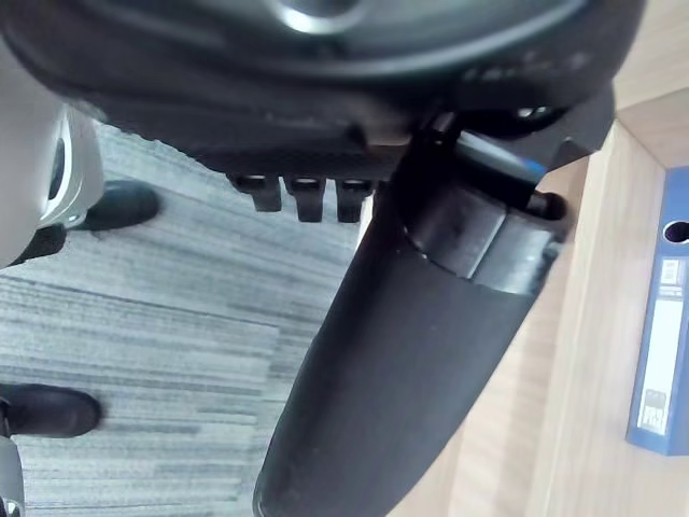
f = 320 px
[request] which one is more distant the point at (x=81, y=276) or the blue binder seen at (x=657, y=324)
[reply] point at (x=81, y=276)
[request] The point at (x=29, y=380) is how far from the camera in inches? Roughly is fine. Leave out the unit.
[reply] 18
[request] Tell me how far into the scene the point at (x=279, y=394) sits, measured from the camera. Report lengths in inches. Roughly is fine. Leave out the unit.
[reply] 24
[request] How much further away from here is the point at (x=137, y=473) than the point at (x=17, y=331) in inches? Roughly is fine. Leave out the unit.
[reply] 3
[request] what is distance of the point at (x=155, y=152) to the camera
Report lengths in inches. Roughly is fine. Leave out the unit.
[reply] 20
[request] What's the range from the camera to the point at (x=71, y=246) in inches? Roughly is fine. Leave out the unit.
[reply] 18
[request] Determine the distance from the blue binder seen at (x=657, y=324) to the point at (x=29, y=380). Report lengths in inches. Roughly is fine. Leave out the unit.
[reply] 31
